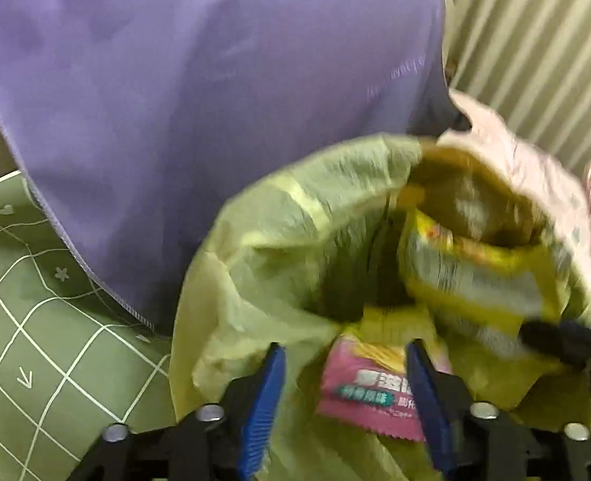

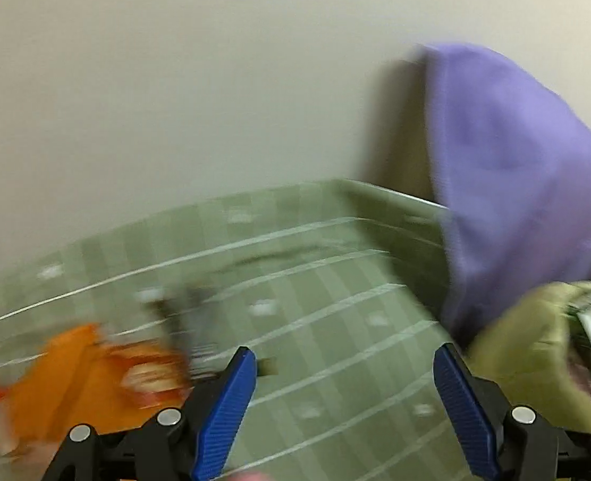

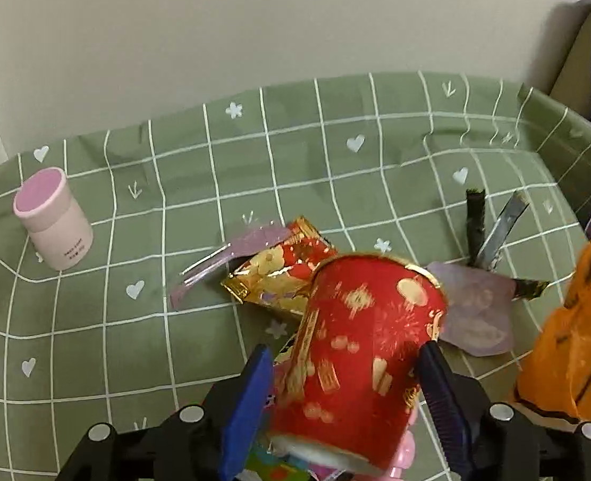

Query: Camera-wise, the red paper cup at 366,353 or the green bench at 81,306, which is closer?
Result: The red paper cup.
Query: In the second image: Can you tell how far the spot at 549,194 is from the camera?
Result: 0.311 metres.
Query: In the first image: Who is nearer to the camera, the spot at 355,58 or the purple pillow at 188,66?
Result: The purple pillow at 188,66.
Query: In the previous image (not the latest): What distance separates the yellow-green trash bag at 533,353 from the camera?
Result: 0.212 metres.
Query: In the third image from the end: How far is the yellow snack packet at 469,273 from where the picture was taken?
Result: 0.154 metres.
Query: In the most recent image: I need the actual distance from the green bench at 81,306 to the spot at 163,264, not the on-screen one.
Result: 0.073 metres.
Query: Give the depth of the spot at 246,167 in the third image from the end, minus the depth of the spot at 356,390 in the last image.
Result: 0.167 metres.
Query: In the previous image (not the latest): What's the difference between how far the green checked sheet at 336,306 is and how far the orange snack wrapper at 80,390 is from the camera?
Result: 0.125 metres.
